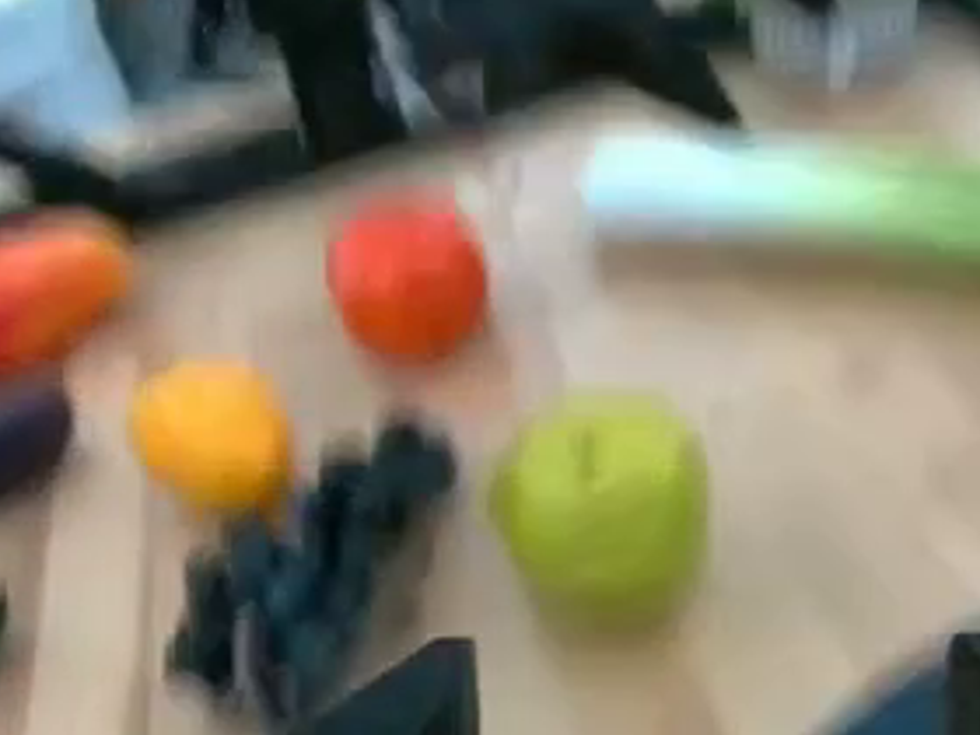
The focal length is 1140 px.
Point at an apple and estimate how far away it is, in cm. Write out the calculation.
Location: (600, 495)
Edge pixels: (491, 507), (705, 507)
Apparent size = 705 − 491 = 214 px
Actual size ≈ 6.9 cm
Distance = focal length × actual size ÷ apparent size = 1140 × 6.9 ÷ 214 = 36.8 cm
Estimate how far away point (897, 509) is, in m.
0.402
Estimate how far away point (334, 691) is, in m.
0.389
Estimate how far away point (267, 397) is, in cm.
45.9
